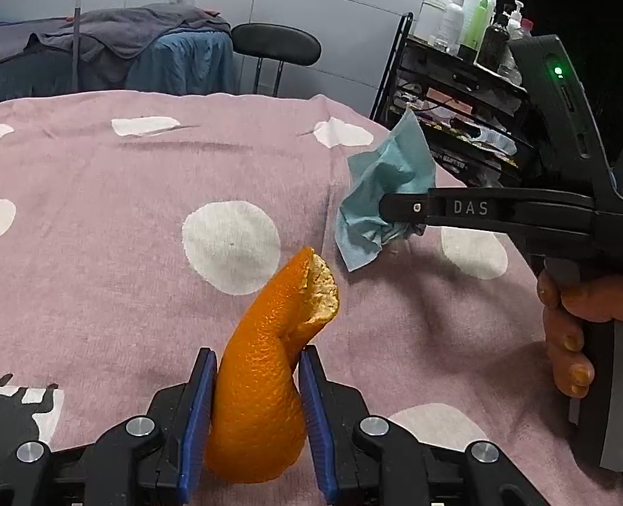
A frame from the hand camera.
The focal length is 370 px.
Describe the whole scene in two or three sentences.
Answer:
A gripper with blue-lined jaws holds a piece of orange peel above a pink cloth with white spots. On the right, a hand holds a black device marked DAS, with a crumpled light blue cloth or tissue at its tip. In the background are a black stool, a surface draped in blue and grey fabric, and a dark shelf with bottles on top.
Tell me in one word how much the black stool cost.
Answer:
Unknown
Which has more distance from the camera: the spot at pixel <4, 345> or the spot at pixel <331, 429>?
Answer:
The spot at pixel <4, 345>
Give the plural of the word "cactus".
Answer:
Cacti or cactuses
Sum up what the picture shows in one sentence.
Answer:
Two gripping tools are working over a pink spotted cloth, one holding a curved piece of orange peel and the other a crumpled light blue cloth or tissue.
